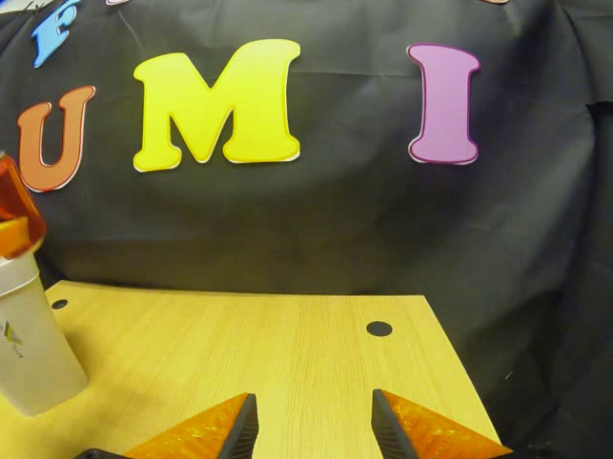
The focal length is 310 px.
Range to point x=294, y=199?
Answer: approx. 59.3 cm
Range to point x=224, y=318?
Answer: approx. 60.2 cm
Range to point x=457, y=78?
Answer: approx. 49.3 cm
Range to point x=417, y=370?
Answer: approx. 44.5 cm
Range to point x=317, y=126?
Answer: approx. 54.4 cm
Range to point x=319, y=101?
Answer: approx. 53.0 cm
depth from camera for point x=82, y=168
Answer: approx. 56.4 cm
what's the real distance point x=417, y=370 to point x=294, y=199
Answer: approx. 42.8 cm
